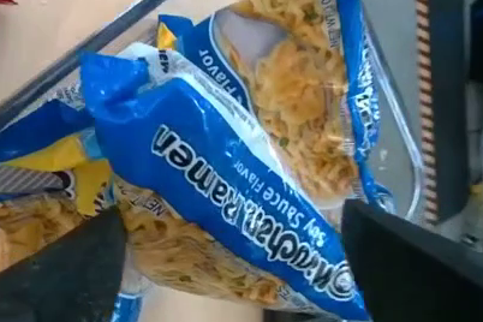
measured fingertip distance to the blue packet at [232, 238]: 1.3 cm
